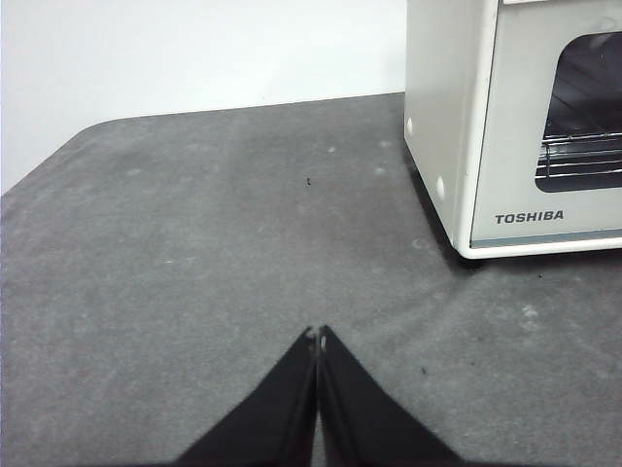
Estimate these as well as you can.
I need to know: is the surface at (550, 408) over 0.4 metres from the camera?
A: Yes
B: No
B
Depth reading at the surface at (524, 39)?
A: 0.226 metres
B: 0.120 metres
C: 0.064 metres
A
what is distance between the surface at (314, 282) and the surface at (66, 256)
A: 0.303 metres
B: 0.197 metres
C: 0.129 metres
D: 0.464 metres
B
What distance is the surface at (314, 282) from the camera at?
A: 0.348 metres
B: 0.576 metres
A
